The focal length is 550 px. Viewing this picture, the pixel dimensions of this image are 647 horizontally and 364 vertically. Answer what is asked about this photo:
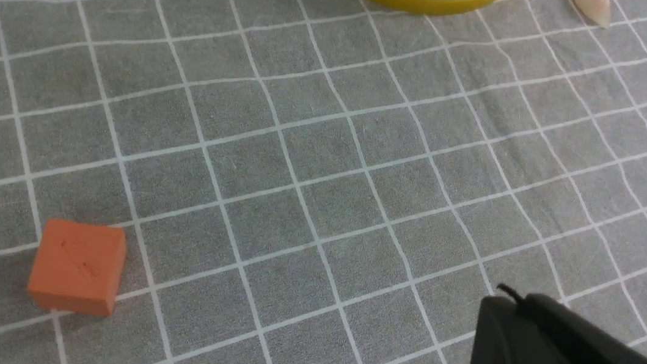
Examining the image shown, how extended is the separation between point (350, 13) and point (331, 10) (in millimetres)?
15

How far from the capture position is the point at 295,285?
0.314 meters

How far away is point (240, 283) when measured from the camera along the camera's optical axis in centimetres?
30.5

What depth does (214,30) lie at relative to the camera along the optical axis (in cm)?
37.8

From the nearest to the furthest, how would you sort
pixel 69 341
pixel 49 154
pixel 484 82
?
pixel 69 341
pixel 49 154
pixel 484 82

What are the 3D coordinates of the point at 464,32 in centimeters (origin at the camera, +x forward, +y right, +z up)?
(44.6, 11.1, 11.8)

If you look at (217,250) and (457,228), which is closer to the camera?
(217,250)

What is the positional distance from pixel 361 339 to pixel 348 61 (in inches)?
7.74

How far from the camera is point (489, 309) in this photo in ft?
0.358

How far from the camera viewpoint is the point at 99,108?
0.328 meters

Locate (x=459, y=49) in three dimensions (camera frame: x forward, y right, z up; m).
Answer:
(0.436, 0.105, 0.103)

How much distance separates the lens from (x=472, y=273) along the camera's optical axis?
349 millimetres

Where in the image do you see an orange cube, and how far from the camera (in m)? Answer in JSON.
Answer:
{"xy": [78, 265], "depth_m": 0.253}

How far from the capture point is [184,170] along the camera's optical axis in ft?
1.069

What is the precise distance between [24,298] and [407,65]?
29.3cm

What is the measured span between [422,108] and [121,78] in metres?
0.205

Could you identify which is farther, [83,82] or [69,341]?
[83,82]

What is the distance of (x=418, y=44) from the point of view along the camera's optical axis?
426mm
